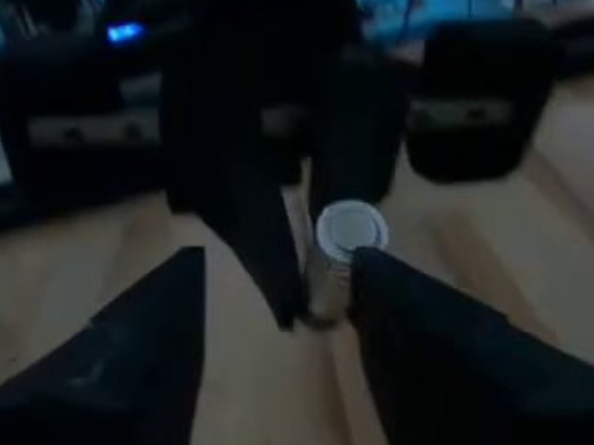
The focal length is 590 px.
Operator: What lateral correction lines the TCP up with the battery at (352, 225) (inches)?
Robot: Right 0.7 in
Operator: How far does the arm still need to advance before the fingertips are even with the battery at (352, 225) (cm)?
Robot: 2.0 cm
